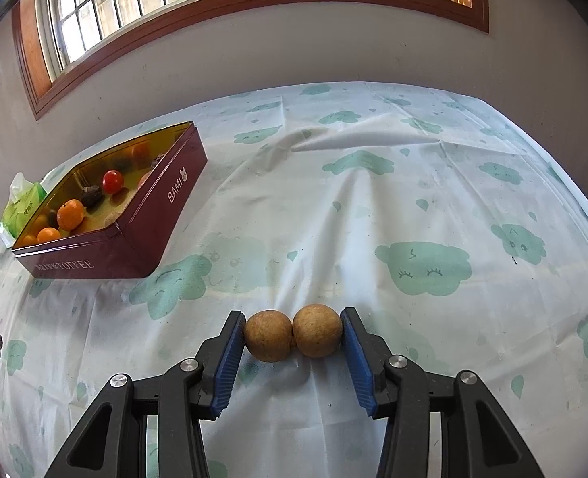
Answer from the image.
Tell me whether the point at (231, 139) is closer to the camera than the tin at pixel (140, 220). (yes/no)

No.

The point at (219, 338) or the point at (219, 135), which one's closer?

The point at (219, 338).

Distance of the point at (127, 72) from camera < 110 centimetres? (yes/no)

Yes.

Depth estimate for the point at (343, 169), please.

21.4 centimetres.

Which of the two, the point at (237, 321) or the point at (477, 151), is further from the camera?

The point at (477, 151).

How far apart are the point at (219, 338) and the tin at pixel (140, 220) in real space, point to point?

10.9 centimetres.

